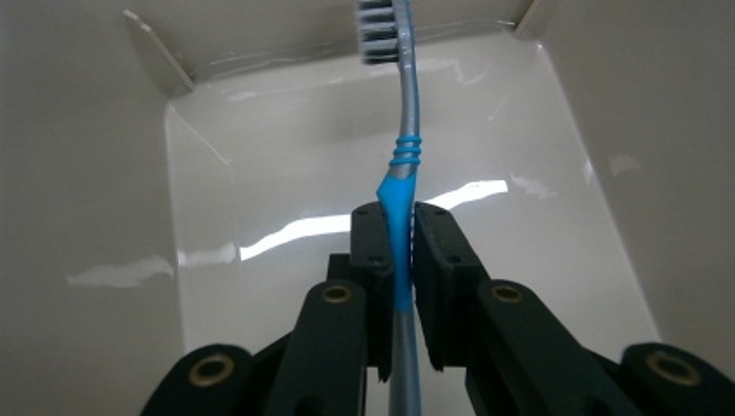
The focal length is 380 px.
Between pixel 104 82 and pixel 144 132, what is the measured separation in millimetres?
24

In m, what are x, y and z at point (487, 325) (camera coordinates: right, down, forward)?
(0.021, 0.020, 0.064)

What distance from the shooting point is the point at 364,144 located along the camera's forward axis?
155 mm

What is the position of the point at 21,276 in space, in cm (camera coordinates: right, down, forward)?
(-7.2, 1.4, 7.8)

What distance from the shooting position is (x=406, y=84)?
10.1 cm

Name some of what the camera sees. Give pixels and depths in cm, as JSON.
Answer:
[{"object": "beige bin", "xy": [104, 174], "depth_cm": 11.4}, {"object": "blue toothbrush", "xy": [401, 165], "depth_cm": 9.7}]

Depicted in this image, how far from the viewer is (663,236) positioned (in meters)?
0.133

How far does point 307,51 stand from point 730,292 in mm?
174

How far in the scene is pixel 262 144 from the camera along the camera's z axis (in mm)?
156

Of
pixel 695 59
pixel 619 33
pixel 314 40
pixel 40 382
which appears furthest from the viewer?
pixel 314 40

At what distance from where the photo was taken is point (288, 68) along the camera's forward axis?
164 millimetres

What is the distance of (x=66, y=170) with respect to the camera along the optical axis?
0.098 m

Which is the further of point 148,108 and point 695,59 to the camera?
point 148,108

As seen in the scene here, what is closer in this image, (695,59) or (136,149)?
(695,59)

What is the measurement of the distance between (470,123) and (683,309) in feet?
0.333

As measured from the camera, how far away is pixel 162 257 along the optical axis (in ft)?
0.448

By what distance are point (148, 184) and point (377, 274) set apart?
4.16 inches

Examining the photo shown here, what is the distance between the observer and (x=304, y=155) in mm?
155
